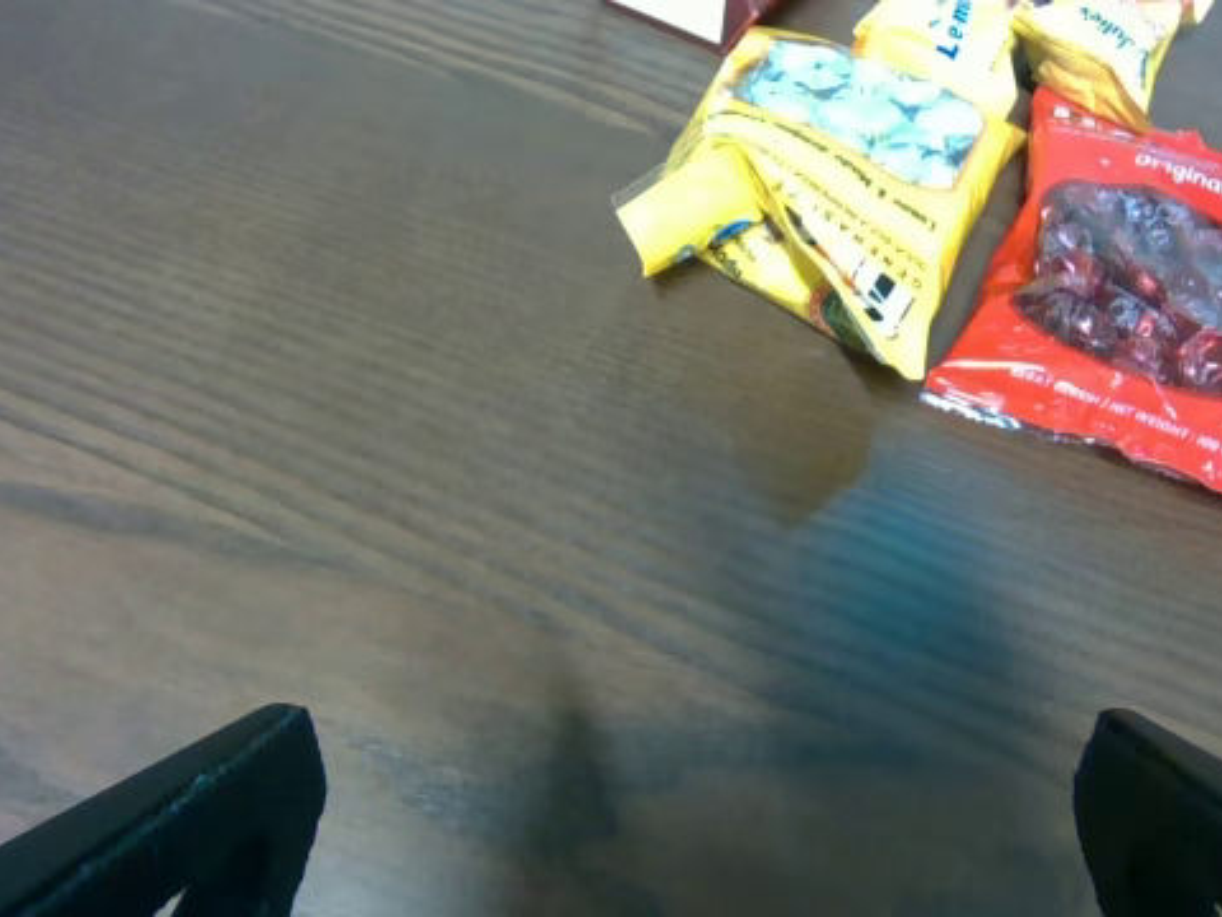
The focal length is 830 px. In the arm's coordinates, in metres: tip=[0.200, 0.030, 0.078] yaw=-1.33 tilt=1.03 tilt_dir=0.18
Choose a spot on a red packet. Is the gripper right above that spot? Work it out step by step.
Red packet: at (1136, 347)
Spot straight below the gripper: (637, 853)
Error right in the image ~ 0.130 m
Error up in the image ~ 0.127 m
Image right, in the arm's axes = (cos(yaw), sin(yaw)) = (cos(-1.33), sin(-1.33)) = (0.238, -0.971)
Image up, in the arm's axes = (-sin(yaw), cos(yaw)) = (0.971, 0.238)
Move = error right * image right + error up * image up = 0.130 * (0.238, -0.971) + 0.127 * (0.971, 0.238) = (0.154, -0.096) m
New position = tip + move = (0.200, 0.030) + (0.154, -0.096) = (0.354, -0.066) m
Length of the move = sqrt(0.154**2 + (-0.096)**2) = 0.181 m
Lined up (within 0.02 m)? 0.181 >= 0.02, so no
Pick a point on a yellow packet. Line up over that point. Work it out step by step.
Yellow packet: at (821, 187)
Spot straight below the gripper: (637, 853)
Error right in the image ~ 0.039 m
Error up in the image ~ 0.159 m
Image right, in the arm's axes = (cos(yaw), sin(yaw)) = (cos(-1.33), sin(-1.33)) = (0.238, -0.971)
Image up, in the arm's axes = (-sin(yaw), cos(yaw)) = (0.971, 0.238)
Move = error right * image right + error up * image up = 0.039 * (0.238, -0.971) + 0.159 * (0.971, 0.238) = (0.164, 0.000) m
New position = tip + move = (0.200, 0.030) + (0.164, 0.000) = (0.364, 0.030) m
Length of the move = sqrt(0.164**2 + 0.000**2) = 0.164 m
Already lined up (within 0.02 m)? 0.164 >= 0.02, so no
